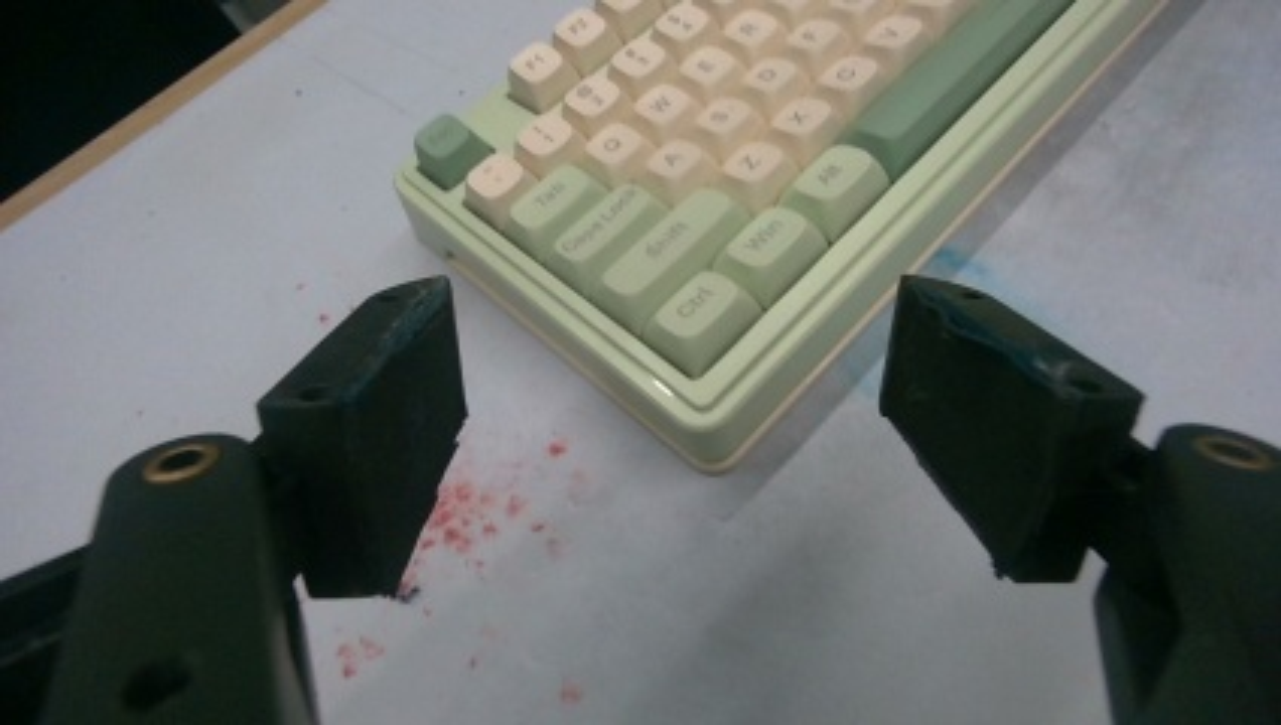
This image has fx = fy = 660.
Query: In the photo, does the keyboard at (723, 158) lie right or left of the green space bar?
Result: left
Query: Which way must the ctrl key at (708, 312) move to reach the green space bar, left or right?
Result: right
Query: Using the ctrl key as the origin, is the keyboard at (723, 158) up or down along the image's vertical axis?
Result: up
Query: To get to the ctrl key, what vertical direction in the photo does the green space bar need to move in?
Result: down
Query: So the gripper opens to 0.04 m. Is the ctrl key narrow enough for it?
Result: yes
